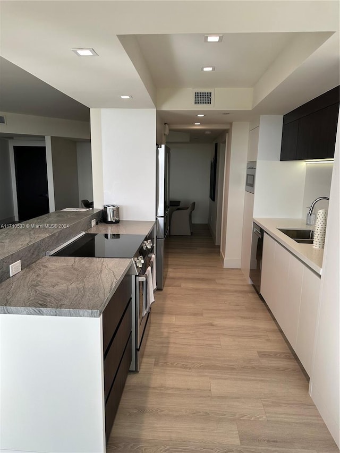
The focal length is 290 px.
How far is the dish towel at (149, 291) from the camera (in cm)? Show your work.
Opposite edges: (149, 266), (150, 307)
Physical size ≈ 34.4 cm
Apparent size = √((150 - 149)² + (307 - 266)²) = 41 px
Depth = focal length · physical size / apparent size = 290 · 34.4 / 41 = 243.3 cm
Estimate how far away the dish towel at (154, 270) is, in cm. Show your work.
Opposite edges: (152, 254), (154, 291)
Physical size ≈ 36.2 cm
Apparent size = √((154 - 152)² + (291 - 254)²) = 37 px
Depth = focal length · physical size / apparent size = 290 · 36.2 / 37 = 283.7 cm
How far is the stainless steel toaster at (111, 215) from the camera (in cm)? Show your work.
Opposite edges: (110, 204), (110, 223)
Physical size ≈ 22.7 cm
Apparent size = 223 - 204 = 19 px
Depth = focal length · physical size / apparent size = 290 · 22.7 / 19 = 346.5 cm
